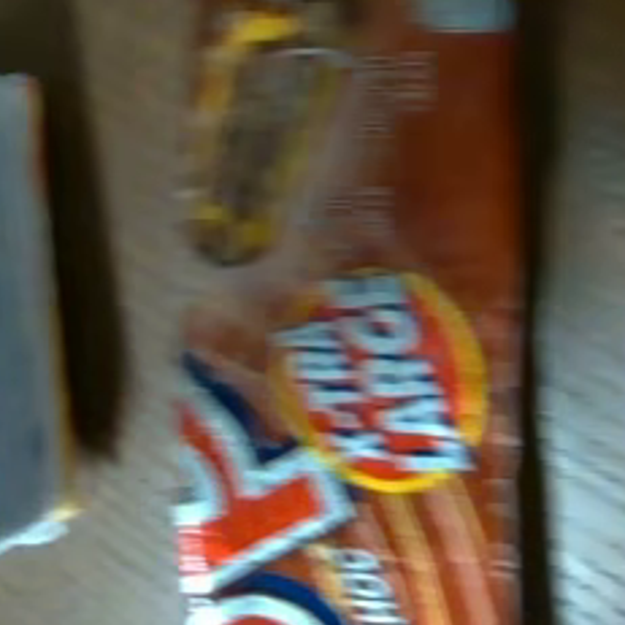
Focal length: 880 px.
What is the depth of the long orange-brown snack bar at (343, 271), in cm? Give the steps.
Real span: about 3.7 cm
Edges: (210, 270), (522, 273)
Span in pixels = sqrt((522 - 210)^2 + (273 - 270)^2) = 312 px
Depth = focal length * real span / span in pixels = 880 * 3.7 / 312 = 10.4 cm
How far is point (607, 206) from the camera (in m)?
0.11
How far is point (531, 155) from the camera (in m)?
0.12
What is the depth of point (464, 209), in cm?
10.0
